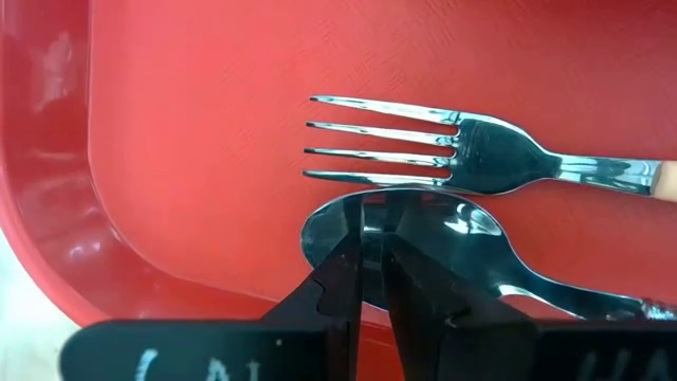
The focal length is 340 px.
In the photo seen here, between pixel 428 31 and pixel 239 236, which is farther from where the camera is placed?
pixel 239 236

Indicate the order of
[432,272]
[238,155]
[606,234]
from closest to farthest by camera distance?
[432,272] → [606,234] → [238,155]

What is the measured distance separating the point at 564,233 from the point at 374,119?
69 millimetres

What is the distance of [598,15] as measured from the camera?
3.72 inches

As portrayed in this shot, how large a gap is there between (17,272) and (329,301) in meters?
0.173

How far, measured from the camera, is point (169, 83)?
0.127m

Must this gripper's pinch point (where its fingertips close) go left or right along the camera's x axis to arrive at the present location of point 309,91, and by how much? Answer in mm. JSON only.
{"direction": "left", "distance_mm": 21}

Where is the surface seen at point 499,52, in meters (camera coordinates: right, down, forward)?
(0.048, -0.042, 0.102)

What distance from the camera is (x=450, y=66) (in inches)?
4.13

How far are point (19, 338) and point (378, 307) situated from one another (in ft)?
0.572

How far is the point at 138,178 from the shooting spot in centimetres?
13.6

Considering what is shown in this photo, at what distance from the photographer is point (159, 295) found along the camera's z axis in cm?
13.5

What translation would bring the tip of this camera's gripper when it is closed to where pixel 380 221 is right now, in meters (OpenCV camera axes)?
(0.003, -0.010, 0.003)

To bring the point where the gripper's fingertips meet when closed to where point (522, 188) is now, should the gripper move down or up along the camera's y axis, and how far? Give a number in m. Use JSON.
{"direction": "up", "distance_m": 0.020}

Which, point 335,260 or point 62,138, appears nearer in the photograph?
point 335,260

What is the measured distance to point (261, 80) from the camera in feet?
0.391

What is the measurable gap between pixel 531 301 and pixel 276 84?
110 millimetres

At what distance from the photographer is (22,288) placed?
0.156m

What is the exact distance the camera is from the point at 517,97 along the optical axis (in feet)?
0.336

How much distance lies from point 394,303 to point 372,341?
29mm

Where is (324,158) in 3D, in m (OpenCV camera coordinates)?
(-0.006, -0.012, 0.118)

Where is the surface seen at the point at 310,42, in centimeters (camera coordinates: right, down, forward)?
(-1.0, -5.0, 11.3)

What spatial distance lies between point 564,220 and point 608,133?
1.11 inches

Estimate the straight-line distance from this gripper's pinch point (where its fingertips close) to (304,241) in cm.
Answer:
2.7

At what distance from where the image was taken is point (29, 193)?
0.128m

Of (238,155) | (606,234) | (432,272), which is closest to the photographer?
(432,272)

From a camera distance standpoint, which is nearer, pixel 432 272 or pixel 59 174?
pixel 432 272
